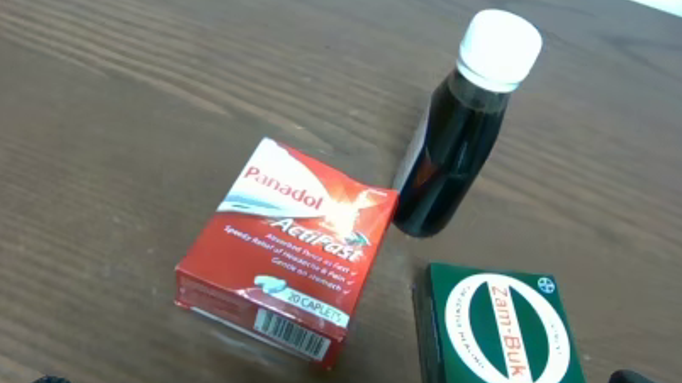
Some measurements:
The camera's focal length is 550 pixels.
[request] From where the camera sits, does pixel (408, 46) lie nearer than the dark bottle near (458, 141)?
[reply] No.
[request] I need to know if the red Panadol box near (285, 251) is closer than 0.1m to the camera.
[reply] No.
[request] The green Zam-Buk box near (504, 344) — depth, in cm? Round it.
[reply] 23cm.
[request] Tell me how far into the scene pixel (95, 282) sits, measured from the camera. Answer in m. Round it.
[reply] 0.23m.
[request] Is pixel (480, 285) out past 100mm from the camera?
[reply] Yes.
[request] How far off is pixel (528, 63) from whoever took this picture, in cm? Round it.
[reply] 23cm.
